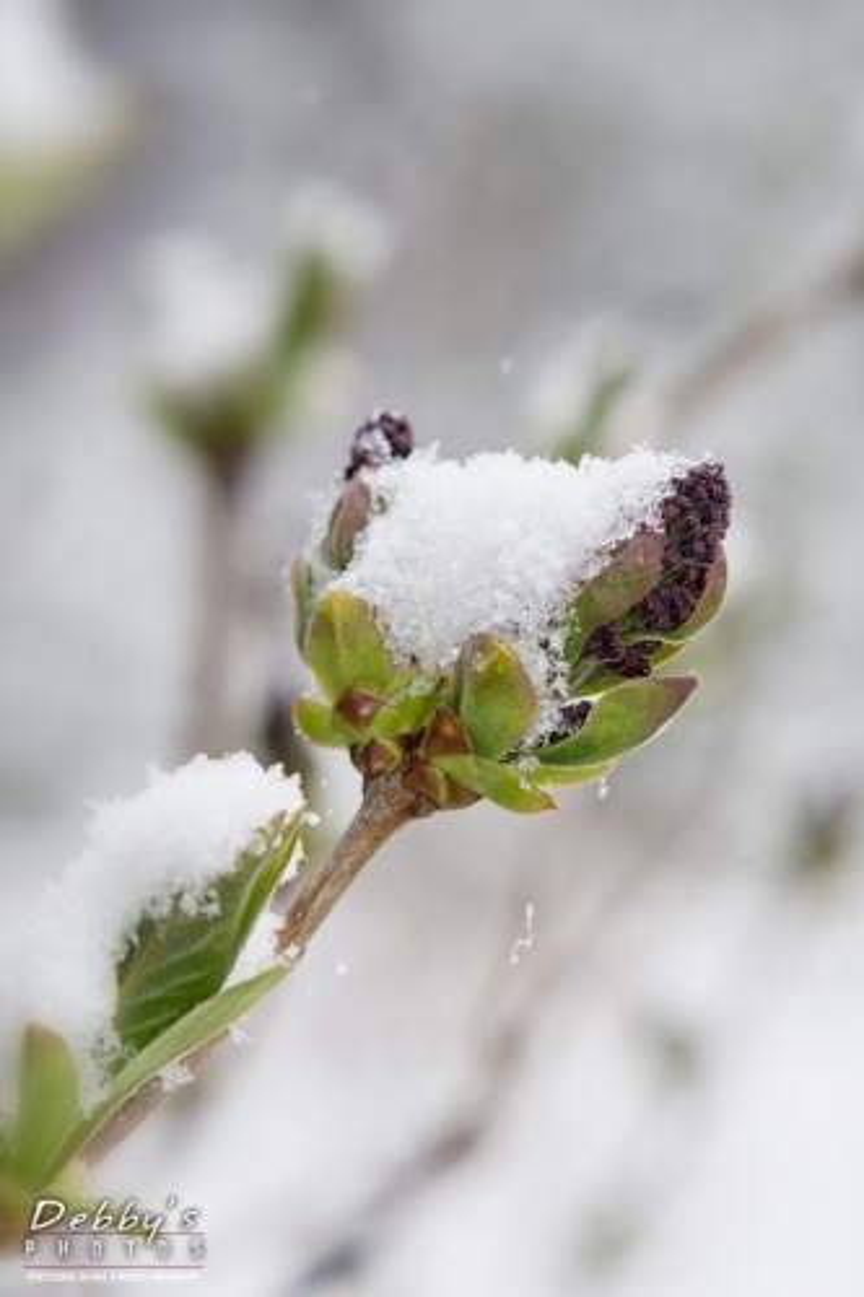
### How far should the jaws open to grab the bud cluster at pixel 515,657?
About 0.027 m, judging by the image.

